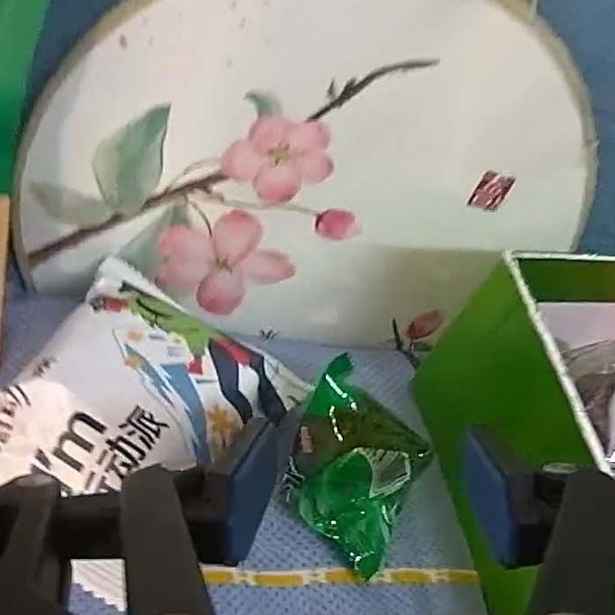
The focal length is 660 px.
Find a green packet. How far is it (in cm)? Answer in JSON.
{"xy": [355, 460], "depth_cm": 16.2}
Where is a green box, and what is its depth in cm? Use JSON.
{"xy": [494, 368], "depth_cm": 19.1}
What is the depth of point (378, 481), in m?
0.167
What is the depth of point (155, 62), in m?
0.166
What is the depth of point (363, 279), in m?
0.234
